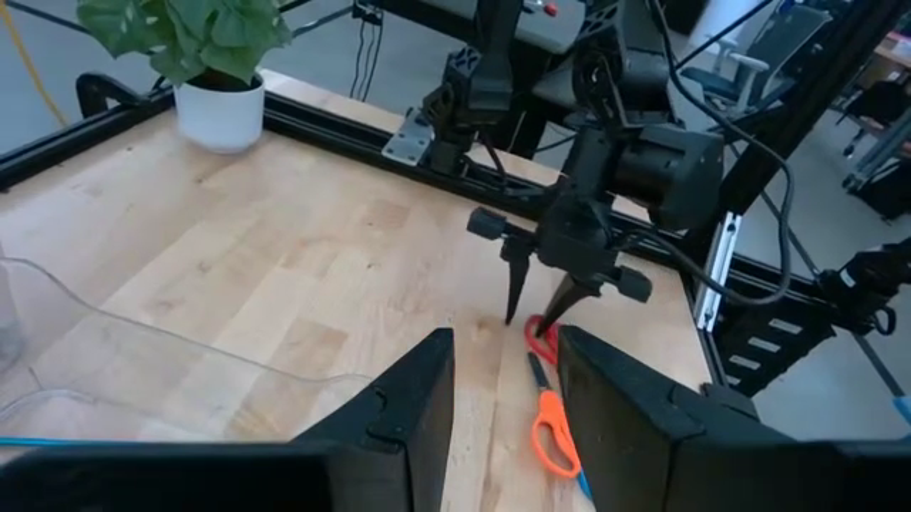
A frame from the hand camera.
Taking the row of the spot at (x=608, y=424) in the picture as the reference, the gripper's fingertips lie above it.
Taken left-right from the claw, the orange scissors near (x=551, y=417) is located 6.7 centimeters right.
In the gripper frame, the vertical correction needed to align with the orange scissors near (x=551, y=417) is 20.4 centimeters down.
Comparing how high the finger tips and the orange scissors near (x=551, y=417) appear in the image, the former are higher.
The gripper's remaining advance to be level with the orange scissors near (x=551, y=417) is 22.5 centimeters.
